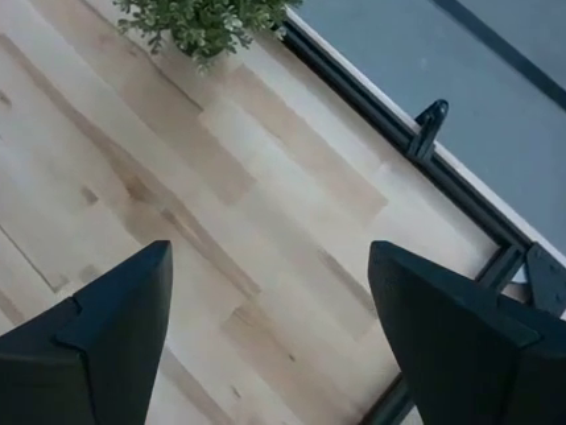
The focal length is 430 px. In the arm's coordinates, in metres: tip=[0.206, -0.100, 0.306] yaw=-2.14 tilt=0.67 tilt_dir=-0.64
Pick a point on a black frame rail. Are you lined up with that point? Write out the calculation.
Black frame rail: at (521, 254)
Spot straight below the gripper: (232, 308)
Offset right in the image ≈ 0.297 m
Offset up in the image ≈ 0.056 m
Image right, in the arm's axes = (cos(yaw), sin(yaw)) = (cos(-2.14), sin(-2.14)) = (-0.539, -0.842)
Image up, in the arm's axes = (-sin(yaw), cos(yaw)) = (0.842, -0.539)
Move = offset right × image right + offset up × image up = 0.297 × (-0.539, -0.842) + 0.056 × (0.842, -0.539) = (-0.113, -0.280) m
New position = tip + move = (0.206, -0.100) + (-0.113, -0.280) = (0.093, -0.380) m
Distance to move = √((-0.113)² + (-0.280)²) = 0.302 m
Lined up (within 0.02 m)? 0.302 ≥ 0.02, so no
